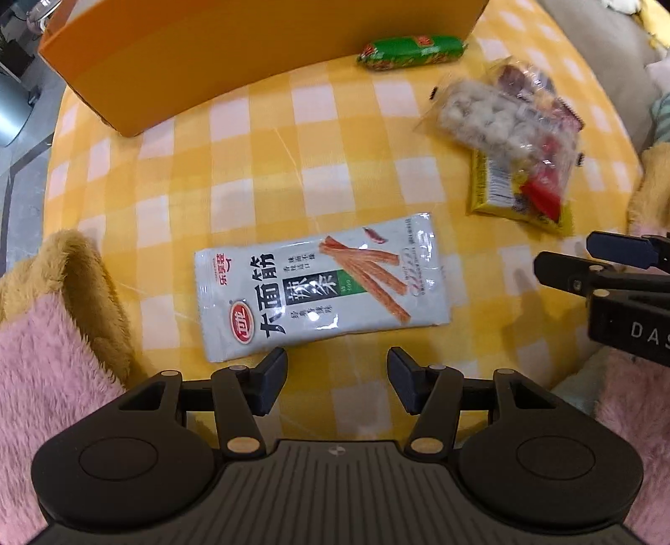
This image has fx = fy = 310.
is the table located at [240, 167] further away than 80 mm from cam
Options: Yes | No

Yes

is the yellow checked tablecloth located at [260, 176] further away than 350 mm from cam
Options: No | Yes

No

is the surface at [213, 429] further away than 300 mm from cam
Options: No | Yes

No

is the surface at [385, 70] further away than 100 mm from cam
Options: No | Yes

Yes

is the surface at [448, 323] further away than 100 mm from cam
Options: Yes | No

Yes

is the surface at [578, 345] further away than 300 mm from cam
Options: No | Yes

No

